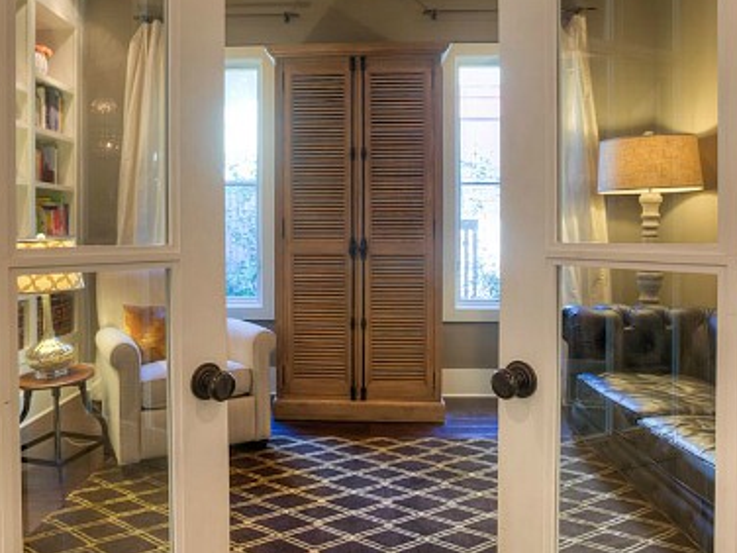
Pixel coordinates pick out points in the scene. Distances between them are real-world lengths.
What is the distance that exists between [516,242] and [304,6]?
3.92 metres

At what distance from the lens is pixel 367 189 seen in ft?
12.7

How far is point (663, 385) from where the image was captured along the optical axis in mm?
1119

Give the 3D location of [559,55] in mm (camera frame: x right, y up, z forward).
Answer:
(314, 365, 987)

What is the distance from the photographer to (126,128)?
0.94m

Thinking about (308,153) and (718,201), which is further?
(308,153)

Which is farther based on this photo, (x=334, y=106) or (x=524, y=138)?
(x=334, y=106)

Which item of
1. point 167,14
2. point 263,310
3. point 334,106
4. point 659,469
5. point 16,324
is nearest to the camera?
point 16,324

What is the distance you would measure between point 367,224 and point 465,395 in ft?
5.36

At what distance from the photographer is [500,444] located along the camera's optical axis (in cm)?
110

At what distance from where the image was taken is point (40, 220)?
2.71ft

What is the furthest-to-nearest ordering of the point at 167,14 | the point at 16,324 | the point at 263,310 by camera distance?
the point at 263,310 → the point at 167,14 → the point at 16,324

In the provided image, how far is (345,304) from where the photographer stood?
12.8ft

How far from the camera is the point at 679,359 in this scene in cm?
103

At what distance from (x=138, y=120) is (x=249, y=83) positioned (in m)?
3.96

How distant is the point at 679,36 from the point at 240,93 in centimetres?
415

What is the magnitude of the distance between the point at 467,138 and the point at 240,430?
2.81 metres

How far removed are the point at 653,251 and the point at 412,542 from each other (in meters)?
1.90

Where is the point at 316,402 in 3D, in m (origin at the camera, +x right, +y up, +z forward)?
(-0.35, -0.81, 3.93)

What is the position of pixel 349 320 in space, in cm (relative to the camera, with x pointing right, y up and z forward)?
(-13, -28, 392)

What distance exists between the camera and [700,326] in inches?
36.8

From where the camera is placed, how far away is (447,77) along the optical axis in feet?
15.1

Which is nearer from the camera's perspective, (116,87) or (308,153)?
(116,87)
